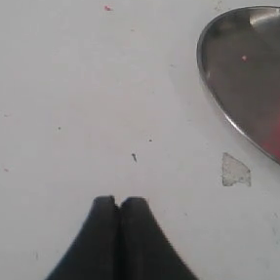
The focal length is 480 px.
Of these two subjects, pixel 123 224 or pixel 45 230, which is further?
pixel 45 230

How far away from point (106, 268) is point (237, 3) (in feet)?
1.621

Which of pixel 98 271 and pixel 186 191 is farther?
pixel 186 191

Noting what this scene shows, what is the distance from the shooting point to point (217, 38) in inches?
17.90

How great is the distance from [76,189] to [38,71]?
11.6cm

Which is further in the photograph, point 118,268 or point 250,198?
point 250,198

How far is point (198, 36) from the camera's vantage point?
0.461m

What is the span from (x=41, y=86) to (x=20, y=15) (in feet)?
0.321

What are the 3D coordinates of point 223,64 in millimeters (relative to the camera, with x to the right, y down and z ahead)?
(74, -67, 429)

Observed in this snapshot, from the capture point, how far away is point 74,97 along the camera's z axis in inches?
14.18

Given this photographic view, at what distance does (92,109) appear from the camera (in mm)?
356

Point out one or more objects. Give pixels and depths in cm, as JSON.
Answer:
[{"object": "plate", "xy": [242, 67], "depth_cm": 43.3}]

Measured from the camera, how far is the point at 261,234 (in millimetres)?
315

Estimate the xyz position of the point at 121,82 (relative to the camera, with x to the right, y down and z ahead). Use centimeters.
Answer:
(-1.5, -4.7, 38.6)

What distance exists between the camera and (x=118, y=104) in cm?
36.7

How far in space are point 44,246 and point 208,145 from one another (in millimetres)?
146

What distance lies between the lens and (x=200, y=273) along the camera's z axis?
285mm

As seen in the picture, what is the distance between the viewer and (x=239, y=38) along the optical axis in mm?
466
